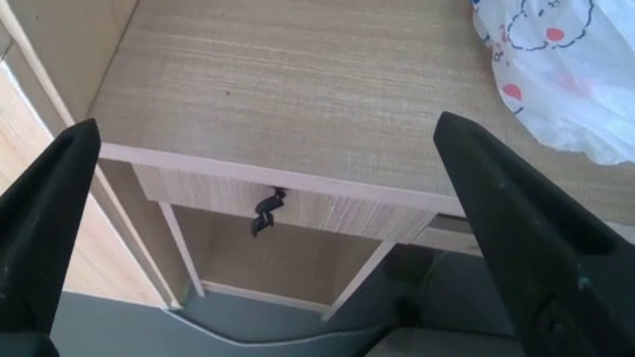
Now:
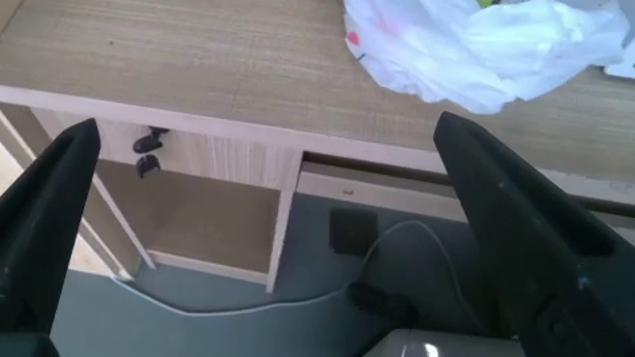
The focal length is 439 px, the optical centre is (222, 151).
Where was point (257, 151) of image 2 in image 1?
[384, 210]
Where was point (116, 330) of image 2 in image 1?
out of view
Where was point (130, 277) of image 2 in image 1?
[179, 306]
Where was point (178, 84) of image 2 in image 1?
[312, 143]
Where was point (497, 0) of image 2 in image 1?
out of view
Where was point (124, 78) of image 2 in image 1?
[251, 135]
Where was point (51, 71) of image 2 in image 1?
[167, 127]
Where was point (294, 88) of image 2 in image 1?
hidden
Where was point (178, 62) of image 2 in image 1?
[307, 115]
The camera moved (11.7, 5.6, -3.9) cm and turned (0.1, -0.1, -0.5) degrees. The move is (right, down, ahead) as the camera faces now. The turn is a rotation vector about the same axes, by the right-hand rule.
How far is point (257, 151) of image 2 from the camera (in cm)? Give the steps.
In image 1: (384, 210)
Lens distortion: small
Corrected for the turn = (384, 210) rotated by (-0.1, 0.1, 0.5) degrees = (384, 212)
Parallax in x = 384 − 257 = 127 px
Pixels from centre = 384 − 222 = 162 px
Depth = (focal length × move right − pixels from centre × move ahead) / parallax = (439 × 11.7 − 162 × (-3.9)) / 127 = (5136.3 − (-631.8)) / 127 = 5768.1 / 127 = 45.4 cm
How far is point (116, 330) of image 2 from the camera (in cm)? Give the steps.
In image 1: out of view, so can't triangulate
Estimated depth ≈ 96.7 cm
